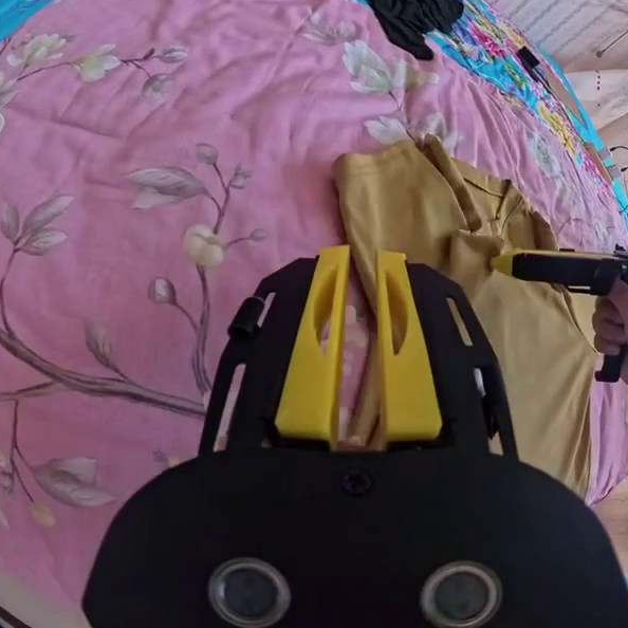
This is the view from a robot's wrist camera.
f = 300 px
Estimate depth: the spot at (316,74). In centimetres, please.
Roughly 25.6 cm from the viewpoint.
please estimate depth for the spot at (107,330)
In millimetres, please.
Roughly 163 mm.
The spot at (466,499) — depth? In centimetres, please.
Around 4.7 cm.
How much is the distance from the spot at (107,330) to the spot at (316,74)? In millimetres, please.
About 312 mm apart.
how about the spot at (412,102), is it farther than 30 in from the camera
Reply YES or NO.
NO
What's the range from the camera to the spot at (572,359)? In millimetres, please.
318 mm or so.
